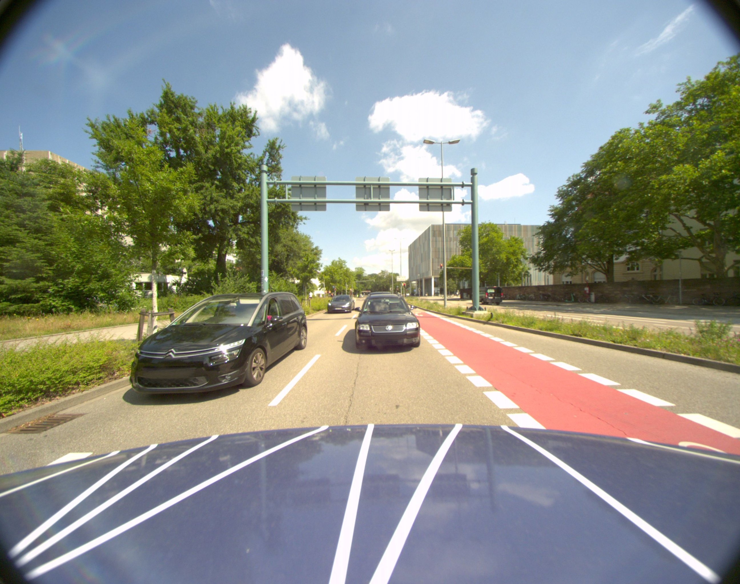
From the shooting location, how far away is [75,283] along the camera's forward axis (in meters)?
12.2

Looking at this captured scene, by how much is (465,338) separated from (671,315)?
18.4 m

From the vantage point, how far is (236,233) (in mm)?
21700

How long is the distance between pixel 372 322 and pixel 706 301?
3016 centimetres

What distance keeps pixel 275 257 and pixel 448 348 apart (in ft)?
95.7

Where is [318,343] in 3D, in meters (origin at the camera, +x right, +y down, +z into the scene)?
(-1.77, 1.64, 8.72)

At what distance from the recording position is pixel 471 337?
8.77 metres

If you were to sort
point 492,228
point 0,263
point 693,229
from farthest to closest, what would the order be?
point 492,228 > point 693,229 > point 0,263

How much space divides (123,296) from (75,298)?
2.96 m

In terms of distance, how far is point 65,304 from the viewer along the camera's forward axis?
482 inches

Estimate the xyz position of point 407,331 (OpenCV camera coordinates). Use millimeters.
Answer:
(900, 914, 6511)

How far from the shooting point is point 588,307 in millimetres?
24664

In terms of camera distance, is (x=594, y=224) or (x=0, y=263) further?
(x=594, y=224)

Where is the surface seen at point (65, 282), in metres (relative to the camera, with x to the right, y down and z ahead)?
(-14.83, -0.61, 12.58)

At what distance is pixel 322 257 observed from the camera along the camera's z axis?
4108 centimetres

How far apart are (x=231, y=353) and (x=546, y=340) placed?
8.33 metres

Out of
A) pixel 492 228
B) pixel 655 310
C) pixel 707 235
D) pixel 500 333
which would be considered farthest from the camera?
pixel 492 228

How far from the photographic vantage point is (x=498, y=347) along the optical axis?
7.20 metres

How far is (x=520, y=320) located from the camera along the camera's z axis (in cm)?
1029

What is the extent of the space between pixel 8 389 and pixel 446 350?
25.4ft

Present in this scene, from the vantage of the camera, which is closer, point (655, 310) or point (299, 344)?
point (299, 344)

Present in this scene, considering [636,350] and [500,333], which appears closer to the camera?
[636,350]

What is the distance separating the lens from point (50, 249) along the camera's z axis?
13.1 meters
